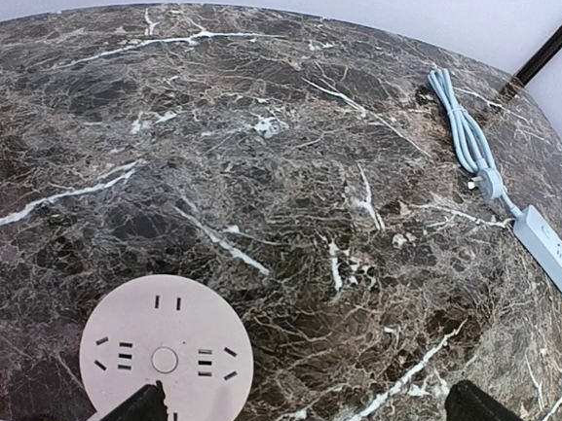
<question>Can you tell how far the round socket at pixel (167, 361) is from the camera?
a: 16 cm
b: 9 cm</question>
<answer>a: 16 cm</answer>
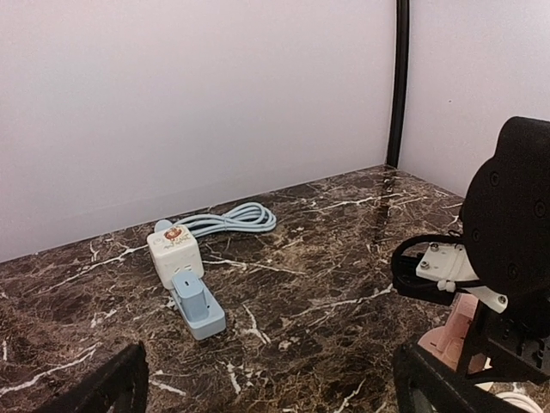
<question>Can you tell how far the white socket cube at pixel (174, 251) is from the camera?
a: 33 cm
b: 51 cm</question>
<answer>a: 33 cm</answer>
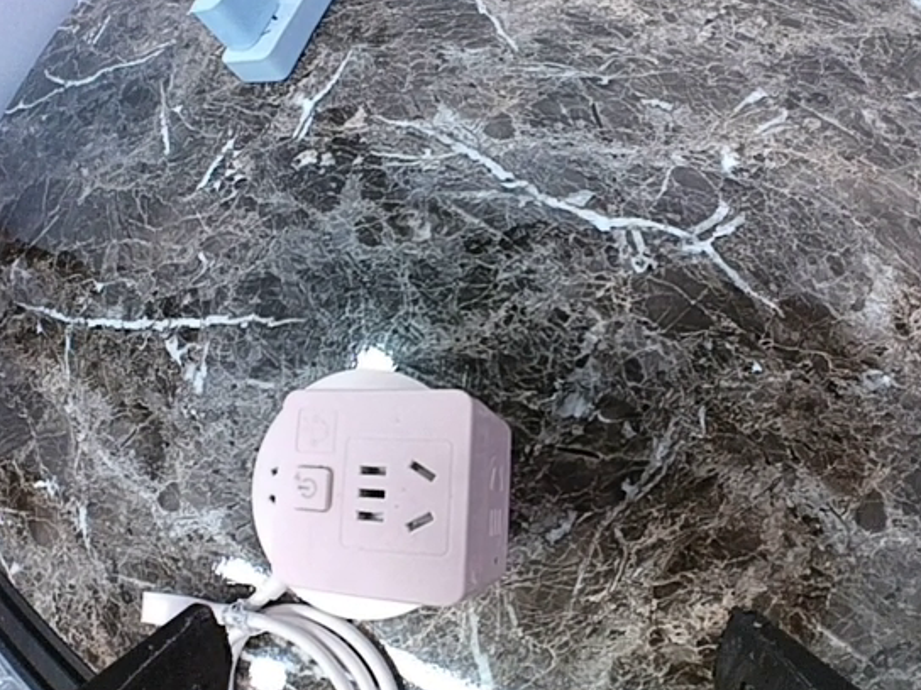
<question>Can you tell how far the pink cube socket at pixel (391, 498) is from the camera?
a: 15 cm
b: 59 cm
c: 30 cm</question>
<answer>a: 15 cm</answer>
